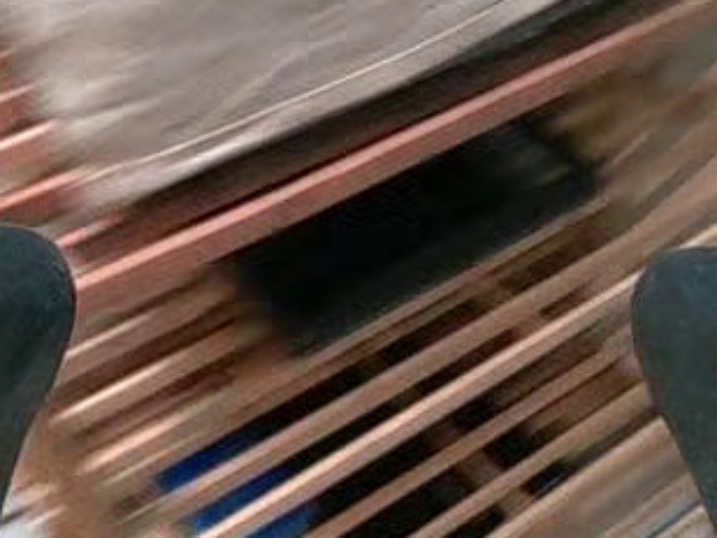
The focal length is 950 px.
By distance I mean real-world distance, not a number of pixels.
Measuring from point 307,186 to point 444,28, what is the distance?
8.6cm

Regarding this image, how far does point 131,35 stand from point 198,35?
0.98 inches

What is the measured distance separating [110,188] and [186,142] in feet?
0.110

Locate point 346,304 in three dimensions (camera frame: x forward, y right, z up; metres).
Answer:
(0.565, -0.008, -0.021)

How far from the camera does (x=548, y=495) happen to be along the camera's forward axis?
0.709 meters

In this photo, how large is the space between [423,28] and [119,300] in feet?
0.534

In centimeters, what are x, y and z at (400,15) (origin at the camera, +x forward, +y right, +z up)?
(37.1, 1.6, 10.0)

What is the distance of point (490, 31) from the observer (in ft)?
1.314

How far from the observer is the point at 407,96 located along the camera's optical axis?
41.1cm

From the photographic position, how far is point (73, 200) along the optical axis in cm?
34.4

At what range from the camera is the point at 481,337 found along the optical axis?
1.844 feet

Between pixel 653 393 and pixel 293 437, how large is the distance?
1.449 ft

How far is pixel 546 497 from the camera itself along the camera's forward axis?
71.3 centimetres

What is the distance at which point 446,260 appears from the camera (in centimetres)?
57.9

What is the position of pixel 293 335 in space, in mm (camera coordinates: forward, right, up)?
(563, -39, -39)

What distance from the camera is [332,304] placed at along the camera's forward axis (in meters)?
0.566

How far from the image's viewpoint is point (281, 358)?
0.570 meters
